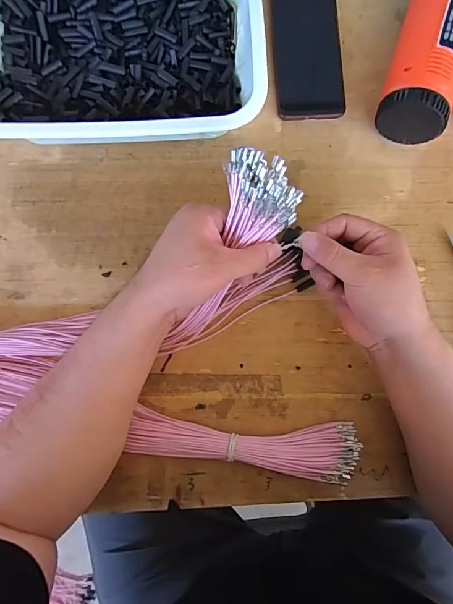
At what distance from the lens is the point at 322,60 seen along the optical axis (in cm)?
42.5

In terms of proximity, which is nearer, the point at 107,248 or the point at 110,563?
the point at 107,248

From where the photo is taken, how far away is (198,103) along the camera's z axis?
0.393 m

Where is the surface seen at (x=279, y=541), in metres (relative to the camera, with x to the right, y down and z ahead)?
(0.072, 0.322, 0.502)

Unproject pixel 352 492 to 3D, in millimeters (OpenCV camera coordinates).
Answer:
(133, 200, 390)

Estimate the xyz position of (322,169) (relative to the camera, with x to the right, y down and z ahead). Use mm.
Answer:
(110, -151, 422)

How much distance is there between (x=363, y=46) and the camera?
0.434 metres

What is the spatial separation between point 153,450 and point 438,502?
0.276m

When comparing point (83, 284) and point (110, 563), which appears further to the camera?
point (110, 563)

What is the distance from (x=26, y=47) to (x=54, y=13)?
4.7cm

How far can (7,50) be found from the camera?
391 millimetres

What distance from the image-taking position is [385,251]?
31.7 cm

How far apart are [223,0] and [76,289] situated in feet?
1.133

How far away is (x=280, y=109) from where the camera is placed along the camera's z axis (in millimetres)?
422

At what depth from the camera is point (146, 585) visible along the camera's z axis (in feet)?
1.470

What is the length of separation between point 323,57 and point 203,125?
0.181m

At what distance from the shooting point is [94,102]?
15.08 inches

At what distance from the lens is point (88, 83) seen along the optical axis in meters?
0.388

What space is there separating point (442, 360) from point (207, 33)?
15.98 inches

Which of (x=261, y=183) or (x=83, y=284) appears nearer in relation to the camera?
(x=261, y=183)

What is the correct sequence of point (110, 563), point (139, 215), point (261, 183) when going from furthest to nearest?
point (110, 563) → point (139, 215) → point (261, 183)

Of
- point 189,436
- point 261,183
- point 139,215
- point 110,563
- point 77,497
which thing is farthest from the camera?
point 110,563

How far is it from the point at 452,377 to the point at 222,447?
219 millimetres
